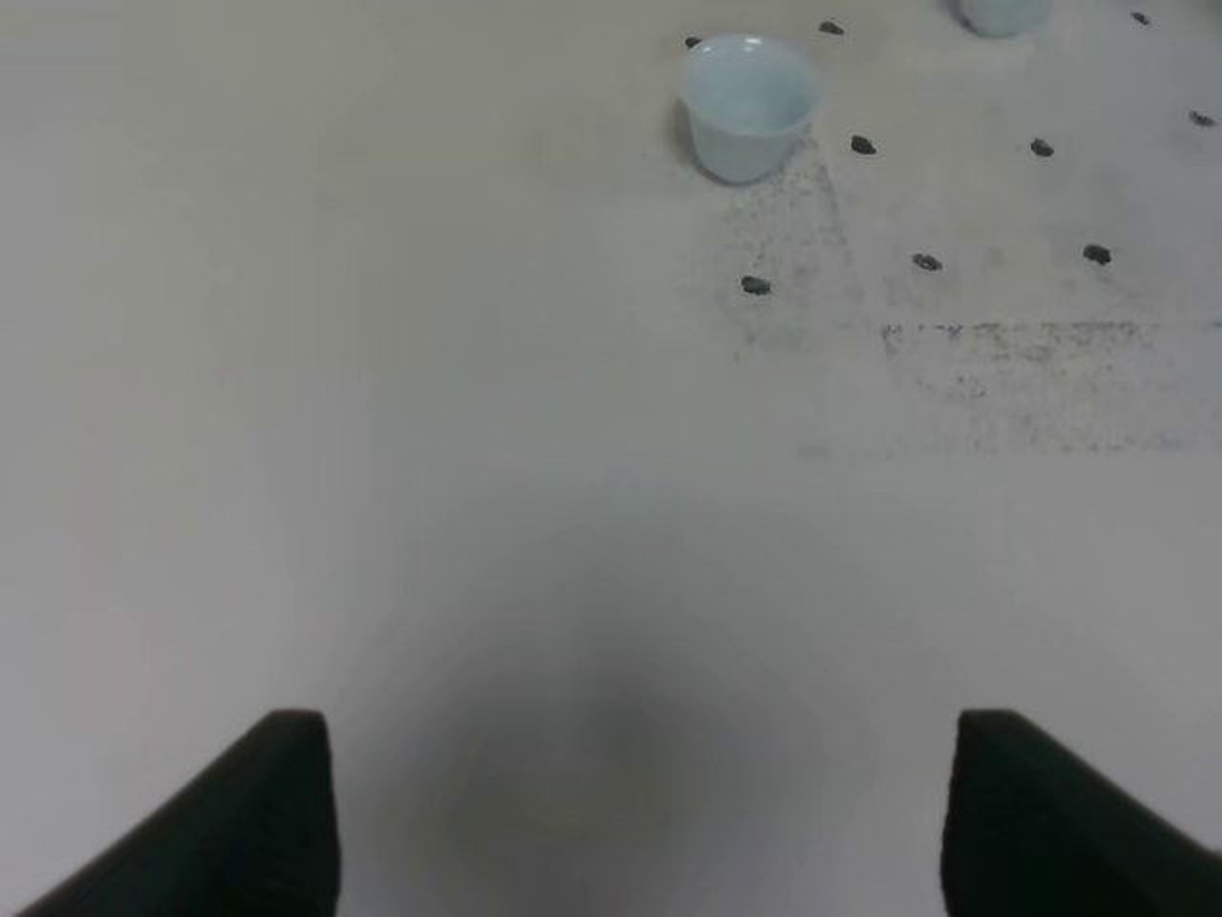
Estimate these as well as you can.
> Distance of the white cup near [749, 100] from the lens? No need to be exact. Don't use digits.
four hundred seventy-five millimetres
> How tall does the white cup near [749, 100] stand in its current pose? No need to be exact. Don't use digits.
forty millimetres
